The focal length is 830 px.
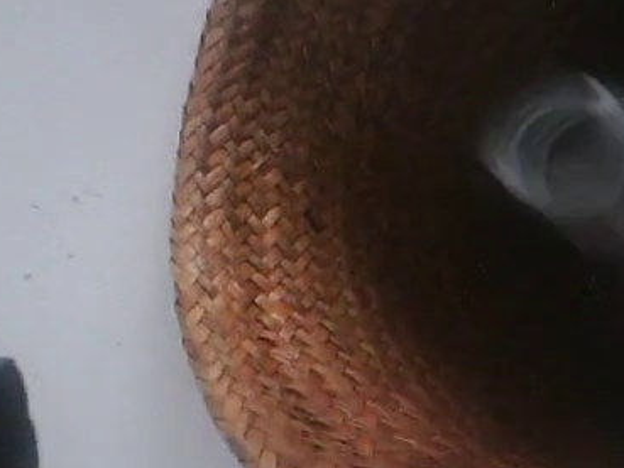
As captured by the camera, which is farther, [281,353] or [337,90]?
[337,90]

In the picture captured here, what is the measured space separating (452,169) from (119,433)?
15.6 centimetres

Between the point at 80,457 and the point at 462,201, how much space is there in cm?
16.7

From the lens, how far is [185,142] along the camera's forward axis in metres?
0.288

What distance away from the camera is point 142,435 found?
0.293 m

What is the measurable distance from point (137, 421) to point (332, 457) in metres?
0.089

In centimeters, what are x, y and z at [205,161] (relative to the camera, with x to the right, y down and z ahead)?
(-3.7, -2.5, 28.7)

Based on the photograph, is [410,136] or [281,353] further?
[410,136]

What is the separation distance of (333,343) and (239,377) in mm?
39

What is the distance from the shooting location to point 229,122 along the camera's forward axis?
29.0 centimetres

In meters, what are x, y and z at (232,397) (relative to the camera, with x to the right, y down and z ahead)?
(-0.024, 0.049, 0.247)

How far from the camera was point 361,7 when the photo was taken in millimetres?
292

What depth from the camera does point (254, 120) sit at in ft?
0.961

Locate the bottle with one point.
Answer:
(597, 164)

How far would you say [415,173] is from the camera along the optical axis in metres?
0.317

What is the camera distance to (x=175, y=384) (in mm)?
297

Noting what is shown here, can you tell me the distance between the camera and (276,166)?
29.5 cm
